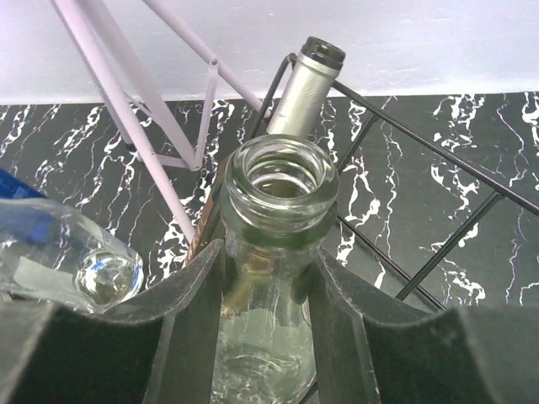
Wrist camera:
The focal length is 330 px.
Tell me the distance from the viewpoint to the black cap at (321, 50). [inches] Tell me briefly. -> The black cap at (321, 50) sits 7.8 in from the camera.
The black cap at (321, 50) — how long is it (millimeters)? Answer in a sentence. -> The length of the black cap at (321, 50) is about 26 mm.
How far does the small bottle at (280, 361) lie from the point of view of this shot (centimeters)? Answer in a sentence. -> Seen from the camera, the small bottle at (280, 361) lies at a depth of 16.1 cm.
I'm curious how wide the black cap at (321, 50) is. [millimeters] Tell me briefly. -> Edge to edge, the black cap at (321, 50) spans 13 mm.
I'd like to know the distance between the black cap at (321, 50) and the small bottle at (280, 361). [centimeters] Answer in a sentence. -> The straight-line distance between the black cap at (321, 50) and the small bottle at (280, 361) is 17.5 cm.
